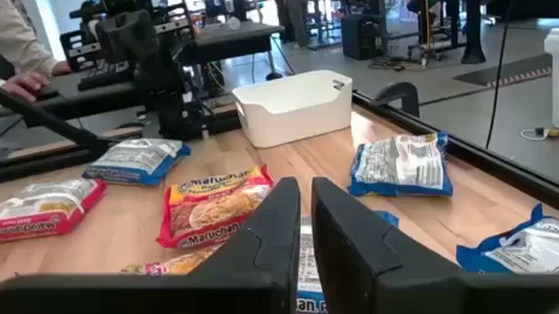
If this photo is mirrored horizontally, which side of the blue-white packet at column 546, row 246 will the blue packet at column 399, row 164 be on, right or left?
right
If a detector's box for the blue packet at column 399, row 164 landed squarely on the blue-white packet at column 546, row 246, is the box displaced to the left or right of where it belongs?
right
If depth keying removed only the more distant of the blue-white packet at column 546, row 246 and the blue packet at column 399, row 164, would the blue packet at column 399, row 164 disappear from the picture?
yes
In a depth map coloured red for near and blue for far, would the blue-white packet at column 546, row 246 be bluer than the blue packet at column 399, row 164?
no
